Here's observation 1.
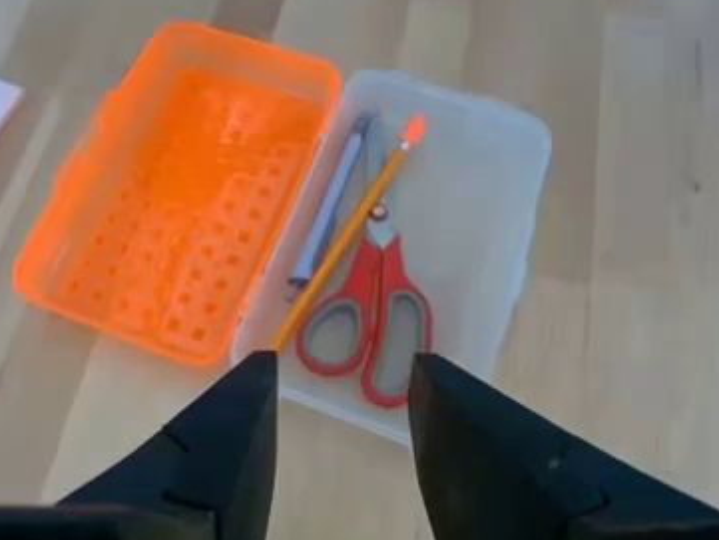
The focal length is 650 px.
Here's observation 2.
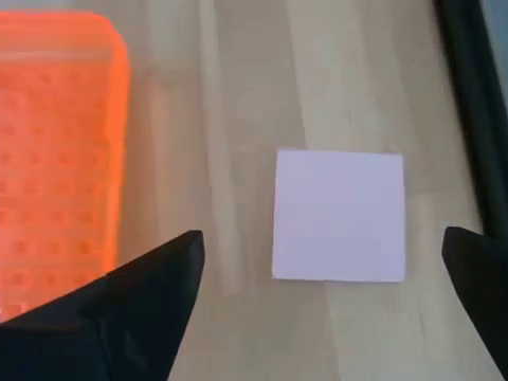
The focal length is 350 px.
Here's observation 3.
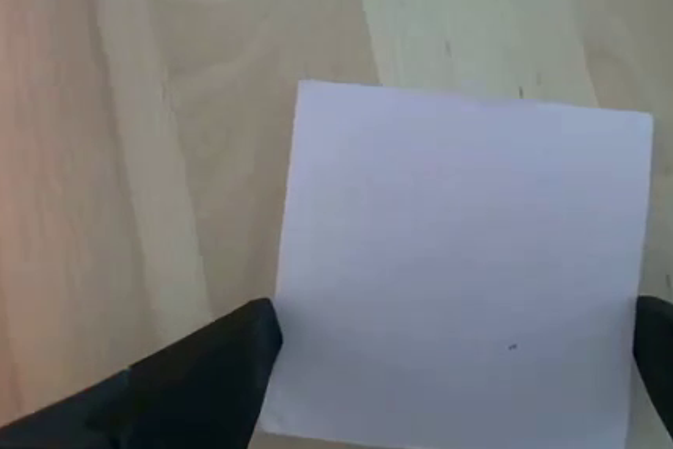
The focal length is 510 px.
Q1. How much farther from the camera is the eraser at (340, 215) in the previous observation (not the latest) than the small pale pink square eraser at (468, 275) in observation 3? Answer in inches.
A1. 4.0

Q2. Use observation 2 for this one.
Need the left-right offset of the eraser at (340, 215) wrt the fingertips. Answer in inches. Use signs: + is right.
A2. +0.6

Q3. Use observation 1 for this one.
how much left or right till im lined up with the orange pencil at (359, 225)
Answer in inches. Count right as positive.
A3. +1.3

